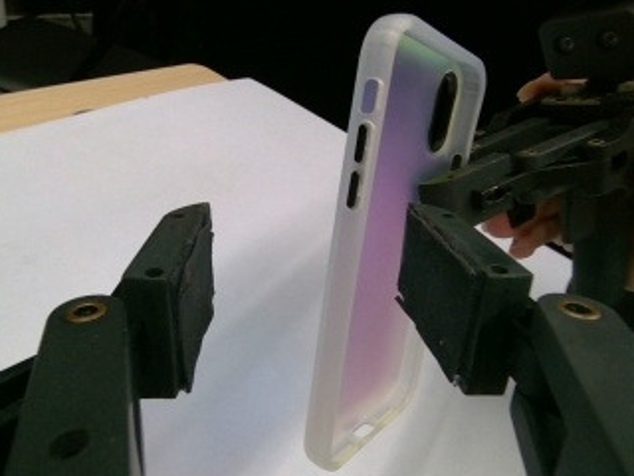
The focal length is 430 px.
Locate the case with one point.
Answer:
[393, 238]

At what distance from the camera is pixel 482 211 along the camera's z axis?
17.5 centimetres

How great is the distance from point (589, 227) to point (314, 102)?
905mm

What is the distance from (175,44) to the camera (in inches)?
44.39

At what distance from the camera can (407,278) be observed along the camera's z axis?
105mm

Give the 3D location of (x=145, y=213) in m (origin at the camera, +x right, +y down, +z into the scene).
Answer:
(-0.140, -0.020, 0.340)

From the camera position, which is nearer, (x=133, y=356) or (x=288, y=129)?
(x=133, y=356)

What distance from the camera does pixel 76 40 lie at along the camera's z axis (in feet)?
3.174

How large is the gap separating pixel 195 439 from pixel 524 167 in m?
0.208

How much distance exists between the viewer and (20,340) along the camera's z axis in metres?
0.231

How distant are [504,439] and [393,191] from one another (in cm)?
23.1

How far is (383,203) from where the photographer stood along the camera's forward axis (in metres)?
0.159

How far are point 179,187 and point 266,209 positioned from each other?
3.22 inches

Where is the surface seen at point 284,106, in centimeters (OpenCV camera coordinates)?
(-4.5, -18.0, 58.4)

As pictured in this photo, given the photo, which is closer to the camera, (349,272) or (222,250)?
(349,272)

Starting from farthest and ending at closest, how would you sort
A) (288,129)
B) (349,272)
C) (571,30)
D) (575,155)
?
(288,129) → (571,30) → (575,155) → (349,272)

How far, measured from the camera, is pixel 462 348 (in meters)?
0.081

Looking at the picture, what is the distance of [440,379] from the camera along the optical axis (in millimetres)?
321
